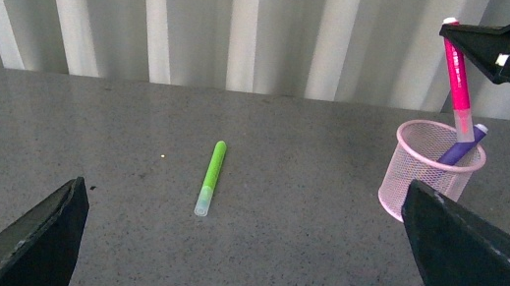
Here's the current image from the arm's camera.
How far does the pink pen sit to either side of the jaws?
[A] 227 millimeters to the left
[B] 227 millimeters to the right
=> [B]
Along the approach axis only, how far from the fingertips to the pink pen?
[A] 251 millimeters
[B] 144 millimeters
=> [A]
